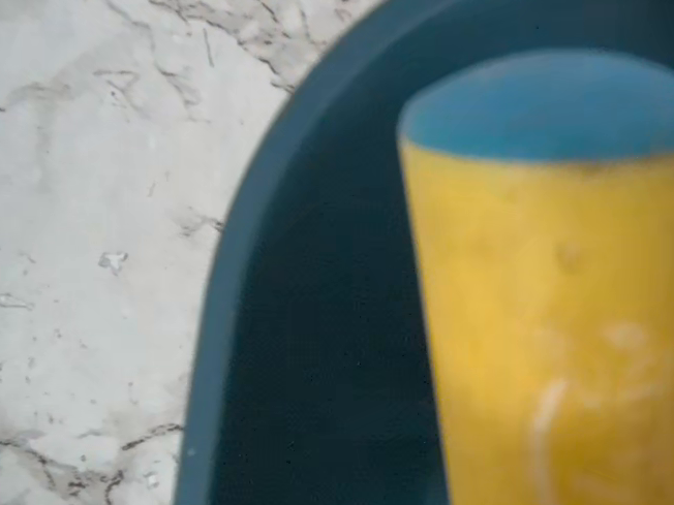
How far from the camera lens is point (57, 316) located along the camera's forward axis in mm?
204

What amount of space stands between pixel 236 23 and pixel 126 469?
104mm

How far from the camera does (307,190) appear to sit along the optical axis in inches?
3.84

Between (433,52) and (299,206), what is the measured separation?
0.03 m

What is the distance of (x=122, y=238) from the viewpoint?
0.20 meters

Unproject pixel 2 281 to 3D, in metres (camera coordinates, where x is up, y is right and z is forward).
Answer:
(-0.008, -0.080, 0.214)

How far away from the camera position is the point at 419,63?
0.300ft

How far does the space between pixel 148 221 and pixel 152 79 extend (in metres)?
0.03

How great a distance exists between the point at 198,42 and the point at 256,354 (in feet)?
0.37

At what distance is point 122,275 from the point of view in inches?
7.68

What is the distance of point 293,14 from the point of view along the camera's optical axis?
0.18m

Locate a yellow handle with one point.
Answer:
[565, 405]

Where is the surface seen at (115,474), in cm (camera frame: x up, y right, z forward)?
(-5.1, -5.0, 18.9)

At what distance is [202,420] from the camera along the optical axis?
0.10 meters

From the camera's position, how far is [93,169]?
20.3cm
